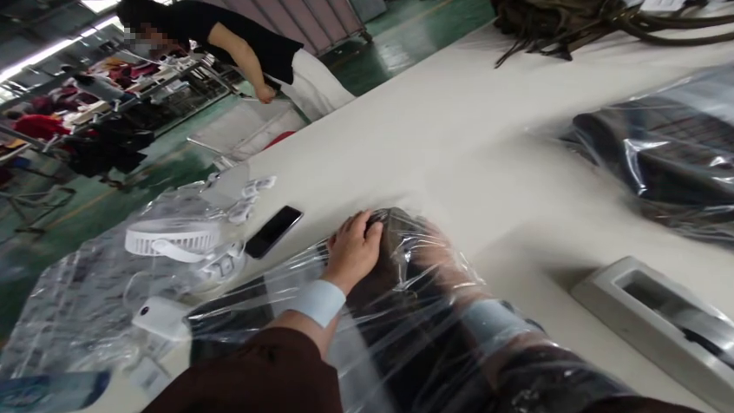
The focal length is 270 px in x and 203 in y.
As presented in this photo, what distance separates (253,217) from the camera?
755 millimetres

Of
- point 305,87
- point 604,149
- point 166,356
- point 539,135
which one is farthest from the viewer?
point 305,87

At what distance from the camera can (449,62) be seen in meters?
0.82

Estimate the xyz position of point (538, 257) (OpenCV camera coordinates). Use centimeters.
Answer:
(24.9, 9.5, 40.1)

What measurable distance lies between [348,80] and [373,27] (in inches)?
39.97

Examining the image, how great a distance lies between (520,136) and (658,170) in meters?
0.24

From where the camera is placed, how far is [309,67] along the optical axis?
1104mm

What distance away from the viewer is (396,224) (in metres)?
0.42

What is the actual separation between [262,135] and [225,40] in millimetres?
747

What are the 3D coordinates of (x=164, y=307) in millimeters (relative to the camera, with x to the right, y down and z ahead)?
(-423, 275, 626)

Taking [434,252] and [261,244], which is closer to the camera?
[434,252]

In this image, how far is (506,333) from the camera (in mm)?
282

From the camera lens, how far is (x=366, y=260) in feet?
1.22

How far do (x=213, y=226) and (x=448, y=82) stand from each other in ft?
2.71

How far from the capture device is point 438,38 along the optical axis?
3.27m

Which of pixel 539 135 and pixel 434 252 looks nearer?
pixel 434 252

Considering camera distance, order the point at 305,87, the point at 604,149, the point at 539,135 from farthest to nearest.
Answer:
the point at 305,87 > the point at 539,135 > the point at 604,149

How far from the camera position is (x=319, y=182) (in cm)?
72.6

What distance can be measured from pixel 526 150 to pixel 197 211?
37.68 inches

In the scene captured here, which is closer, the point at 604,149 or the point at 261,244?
the point at 604,149

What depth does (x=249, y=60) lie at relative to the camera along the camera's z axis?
1017 mm

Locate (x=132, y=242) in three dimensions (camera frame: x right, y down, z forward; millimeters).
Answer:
(-453, 87, 555)

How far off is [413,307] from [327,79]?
1.26m
